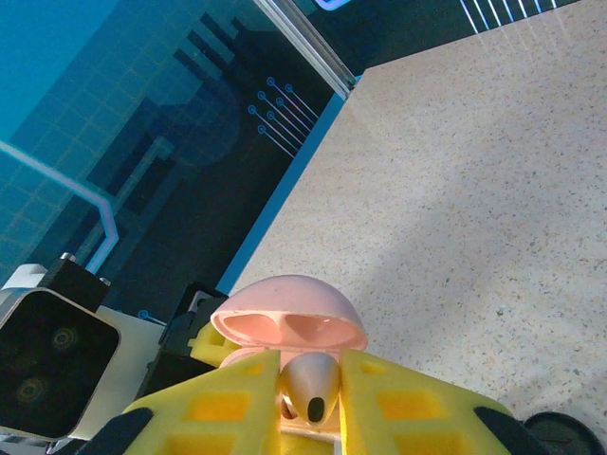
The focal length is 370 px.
<question>What's the camera depth reading for pixel <100, 416> in cm?</question>
<answer>15.2</answer>
<question>Estimate how far pixel <100, 416> lies from pixel <559, 234> in the physical scene. (Unit: cm)</question>
<answer>36.9</answer>
<question>closer to camera: pixel <38, 66> or pixel <525, 191>?</question>
<answer>pixel <525, 191></answer>
